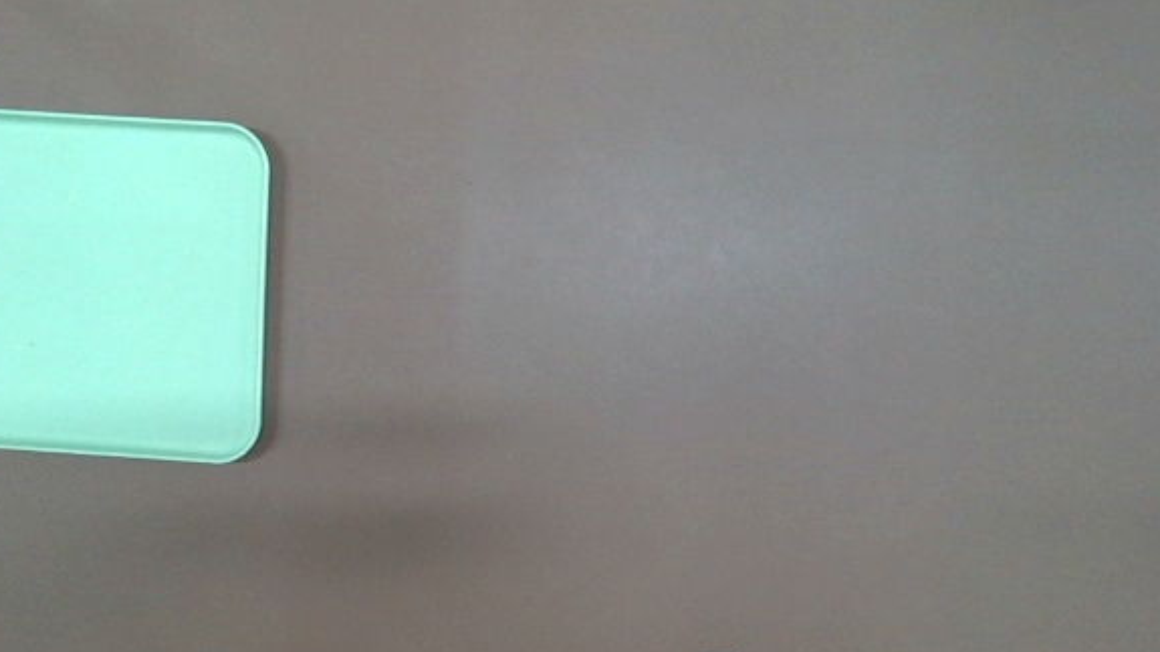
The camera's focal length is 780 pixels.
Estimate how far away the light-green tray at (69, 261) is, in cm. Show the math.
Real size ≈ 26.6 cm
Edge pixels: (57, 450), (77, 116)
Size in pixels = √((77 - 57)² + (450 - 116)²) = 335 px
Depth = focal length × real size / size in pixels = 780 × 26.6 / 335 = 61.9 cm
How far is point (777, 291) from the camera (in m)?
0.606
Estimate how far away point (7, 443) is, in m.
0.630
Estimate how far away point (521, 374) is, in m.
0.617
